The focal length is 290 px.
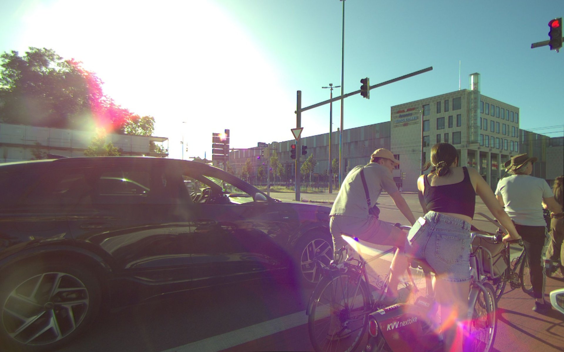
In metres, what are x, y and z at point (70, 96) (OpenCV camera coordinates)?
(-35.35, -13.07, 47.90)

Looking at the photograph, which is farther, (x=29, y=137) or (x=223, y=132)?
(x=29, y=137)

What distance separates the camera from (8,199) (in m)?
2.33

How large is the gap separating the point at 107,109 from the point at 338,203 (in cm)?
5650

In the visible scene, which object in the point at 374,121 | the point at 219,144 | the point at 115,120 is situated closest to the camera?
the point at 219,144

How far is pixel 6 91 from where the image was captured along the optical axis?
49091mm

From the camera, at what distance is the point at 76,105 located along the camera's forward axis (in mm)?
55814

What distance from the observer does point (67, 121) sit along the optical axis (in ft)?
149

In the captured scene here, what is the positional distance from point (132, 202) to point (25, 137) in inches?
1848

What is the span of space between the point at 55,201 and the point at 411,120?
75.4 m

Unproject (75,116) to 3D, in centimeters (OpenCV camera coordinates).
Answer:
(-3922, -1118, 5441)

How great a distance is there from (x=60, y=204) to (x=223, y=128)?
31.7 metres

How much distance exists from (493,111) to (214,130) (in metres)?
67.2

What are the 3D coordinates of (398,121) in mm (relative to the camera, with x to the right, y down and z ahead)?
(28540, -13522, 71978)

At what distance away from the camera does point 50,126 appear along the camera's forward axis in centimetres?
3932

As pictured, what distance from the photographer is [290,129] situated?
1647 cm

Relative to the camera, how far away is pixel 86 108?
1945 inches

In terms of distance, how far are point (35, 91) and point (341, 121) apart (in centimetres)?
4945

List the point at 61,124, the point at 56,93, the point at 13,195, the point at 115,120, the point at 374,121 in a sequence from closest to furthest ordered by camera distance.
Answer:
the point at 13,195 < the point at 56,93 < the point at 61,124 < the point at 115,120 < the point at 374,121

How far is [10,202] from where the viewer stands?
7.85 feet

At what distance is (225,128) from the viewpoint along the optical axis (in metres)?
33.4

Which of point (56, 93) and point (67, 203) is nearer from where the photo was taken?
point (67, 203)

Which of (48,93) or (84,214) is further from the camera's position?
(48,93)
